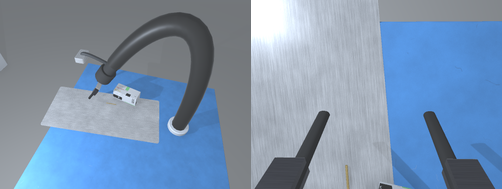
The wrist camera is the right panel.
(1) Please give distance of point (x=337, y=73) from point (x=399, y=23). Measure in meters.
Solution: 0.104 m
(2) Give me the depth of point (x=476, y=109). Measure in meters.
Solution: 0.208 m
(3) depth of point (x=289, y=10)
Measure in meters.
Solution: 0.203 m
